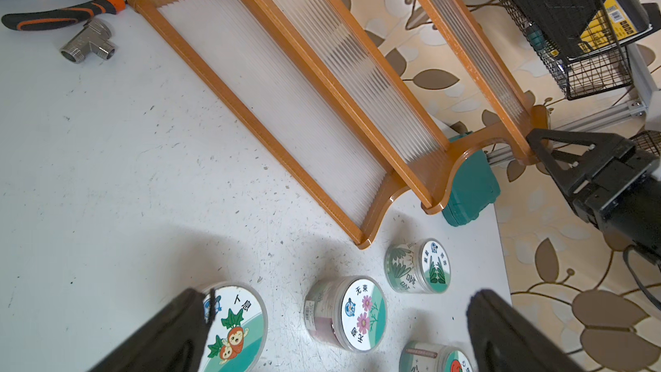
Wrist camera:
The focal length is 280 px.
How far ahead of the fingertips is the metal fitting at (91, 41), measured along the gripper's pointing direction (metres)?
0.290 metres
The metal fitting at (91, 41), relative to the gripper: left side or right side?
Left
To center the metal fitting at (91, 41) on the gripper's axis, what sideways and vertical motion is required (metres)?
Left: 0.300 metres, up: 0.044 metres
